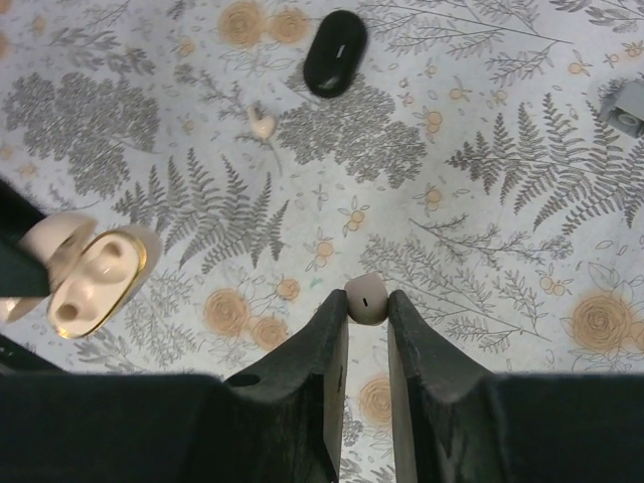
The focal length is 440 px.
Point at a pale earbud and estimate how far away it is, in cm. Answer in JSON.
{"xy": [264, 125], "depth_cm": 34.3}
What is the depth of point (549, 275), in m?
0.321
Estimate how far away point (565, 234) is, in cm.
32.0
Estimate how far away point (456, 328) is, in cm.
33.1
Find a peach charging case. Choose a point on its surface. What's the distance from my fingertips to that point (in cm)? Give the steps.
Where the fingertips would meet: at (368, 300), depth ≈ 14.9 cm
Peach charging case: at (101, 267), depth ≈ 17.6 cm
Ahead = object depth − fingertip depth = 17.6 − 14.9 = 2.7 cm
Right of the fingertips ≈ -10.9 cm
Down from the fingertips ≈ -1.0 cm
Total distance = √(ahead² + right² + down²) = √(2.7² + (-10.9)² + (-1.0)²) = 11.3 cm
